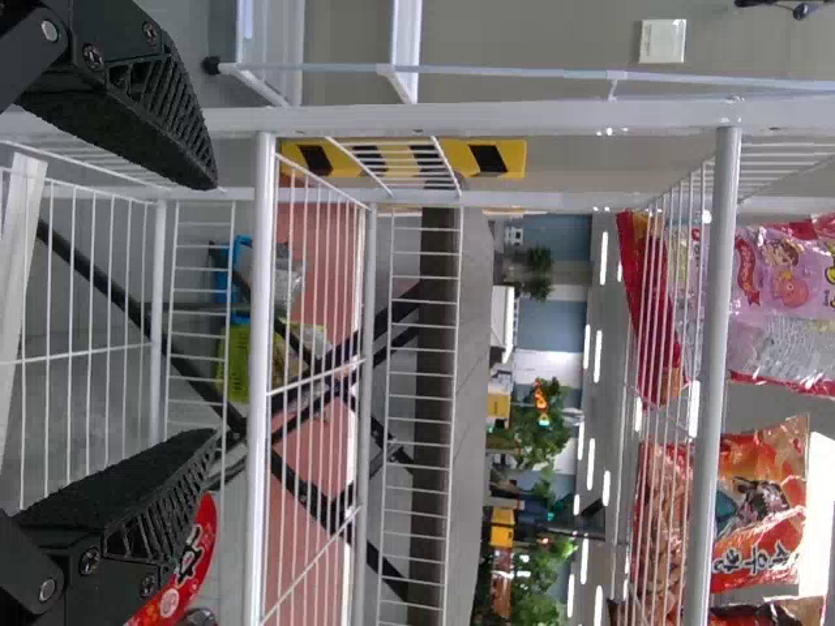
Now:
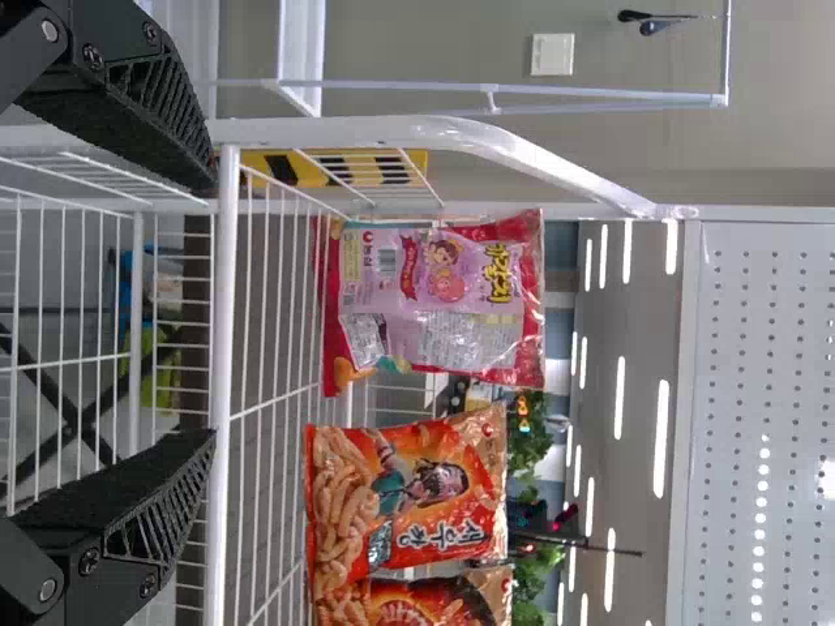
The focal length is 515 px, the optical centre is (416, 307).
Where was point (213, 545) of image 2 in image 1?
[246, 525]
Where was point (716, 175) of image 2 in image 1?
hidden
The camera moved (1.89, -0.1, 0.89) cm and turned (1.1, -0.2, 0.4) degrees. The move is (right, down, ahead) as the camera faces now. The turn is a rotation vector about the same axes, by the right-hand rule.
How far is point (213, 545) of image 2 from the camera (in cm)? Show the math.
Match in image 1: (246, 525)
Lens distortion: small
With the camera's turn undone = (246, 525) rotated by (-1.1, 0.2, -0.4) degrees = (248, 538)
Disparity in x = 248 - 213 = 35 px
Pixels from centre = 248 - 416 = -168 px
Depth = (focal length * move right - pixels from centre * move ahead) / disparity = (515 * 1.89 - (-168) * 0.89) / 35 = (973.35 - (-149.52)) / 35 = 1122.87 / 35 = 32.1 cm
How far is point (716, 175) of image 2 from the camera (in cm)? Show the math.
Match in image 1: hidden, so can't triangulate
Estimated depth ≈ 140.3 cm
